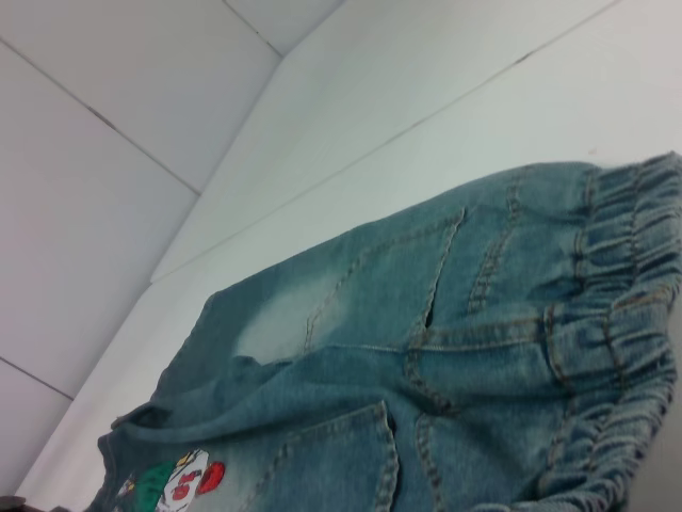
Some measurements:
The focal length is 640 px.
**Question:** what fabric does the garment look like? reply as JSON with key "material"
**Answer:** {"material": "denim"}

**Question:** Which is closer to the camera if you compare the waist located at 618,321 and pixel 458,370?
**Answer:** waist located at 618,321

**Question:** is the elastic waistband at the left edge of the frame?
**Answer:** No, the elastic waistband is at the right side of the frame.

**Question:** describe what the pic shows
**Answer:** A piece of blue denim clothing with an elastic waistband and a colourful embroidered patch lies on a white surface, with white panels with dark seams behind it.

